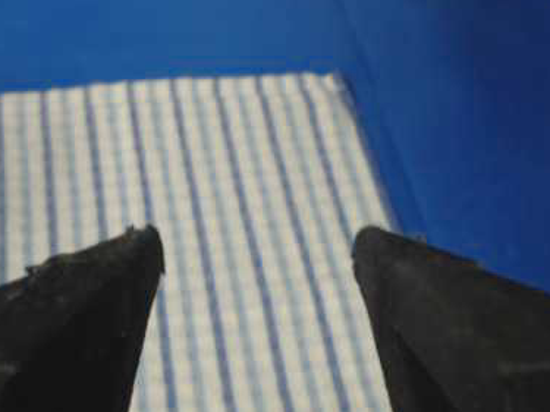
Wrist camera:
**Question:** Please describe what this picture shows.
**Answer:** A striped white and blue cloth lies on a blue surface, with two dark gripper fingers reaching in from the lower corners.

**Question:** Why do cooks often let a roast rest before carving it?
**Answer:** Resting helps the meat hold on to its juices when it is cut.

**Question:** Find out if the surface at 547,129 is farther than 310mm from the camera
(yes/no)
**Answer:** Yes.

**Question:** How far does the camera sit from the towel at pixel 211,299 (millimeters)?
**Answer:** The towel at pixel 211,299 sits about 487mm away.

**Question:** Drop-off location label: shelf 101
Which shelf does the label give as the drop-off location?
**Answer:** The label gives shelf 101 as the drop-off location.

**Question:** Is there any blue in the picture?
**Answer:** Yes, there is.

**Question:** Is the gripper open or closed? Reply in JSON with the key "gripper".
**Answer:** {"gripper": "open"}

